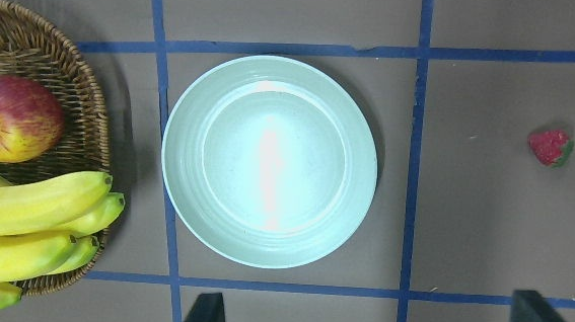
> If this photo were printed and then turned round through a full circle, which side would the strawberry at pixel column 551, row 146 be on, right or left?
Right.
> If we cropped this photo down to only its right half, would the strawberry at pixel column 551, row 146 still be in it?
Yes.
